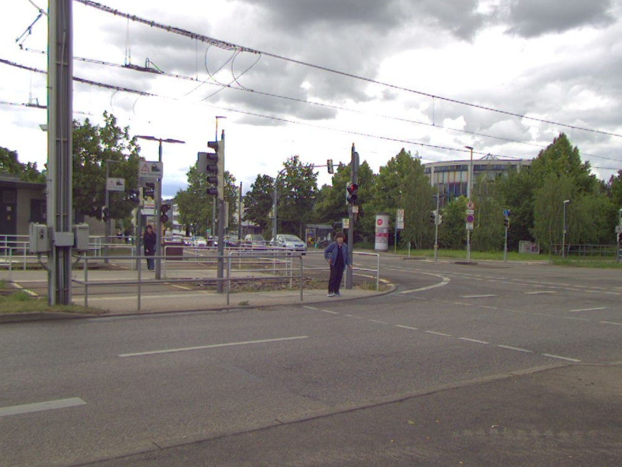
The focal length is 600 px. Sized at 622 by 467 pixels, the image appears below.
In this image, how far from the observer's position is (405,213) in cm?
6392

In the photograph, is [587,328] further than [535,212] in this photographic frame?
No

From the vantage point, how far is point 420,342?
8.54m

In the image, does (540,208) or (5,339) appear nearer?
(5,339)

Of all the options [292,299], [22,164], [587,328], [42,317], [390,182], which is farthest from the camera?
[390,182]

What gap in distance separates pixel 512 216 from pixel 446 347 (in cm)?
6322

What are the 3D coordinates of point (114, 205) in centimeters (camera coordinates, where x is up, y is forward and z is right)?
(147, 3173, -1064)

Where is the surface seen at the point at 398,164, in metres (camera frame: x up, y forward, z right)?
(8.18, 76.43, 10.66)

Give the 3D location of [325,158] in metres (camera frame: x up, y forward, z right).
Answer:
(4.98, 42.10, 0.91)

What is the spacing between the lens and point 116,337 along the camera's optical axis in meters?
7.98

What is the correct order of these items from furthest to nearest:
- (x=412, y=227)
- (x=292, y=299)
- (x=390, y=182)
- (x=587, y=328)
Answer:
(x=390, y=182) > (x=412, y=227) > (x=292, y=299) > (x=587, y=328)

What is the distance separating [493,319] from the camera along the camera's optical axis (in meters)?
11.1

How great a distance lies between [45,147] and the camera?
421 inches

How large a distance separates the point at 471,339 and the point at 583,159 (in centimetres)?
6656

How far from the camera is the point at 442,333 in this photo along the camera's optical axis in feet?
31.0

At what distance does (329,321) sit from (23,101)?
15.8 metres

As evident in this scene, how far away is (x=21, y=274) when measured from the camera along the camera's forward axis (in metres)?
15.9

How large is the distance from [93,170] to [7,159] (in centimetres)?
3258

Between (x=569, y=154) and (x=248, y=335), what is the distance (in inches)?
2670

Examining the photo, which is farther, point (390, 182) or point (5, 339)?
point (390, 182)

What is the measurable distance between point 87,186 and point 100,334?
2821 cm

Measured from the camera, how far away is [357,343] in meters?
8.26

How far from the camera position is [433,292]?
16.0 meters
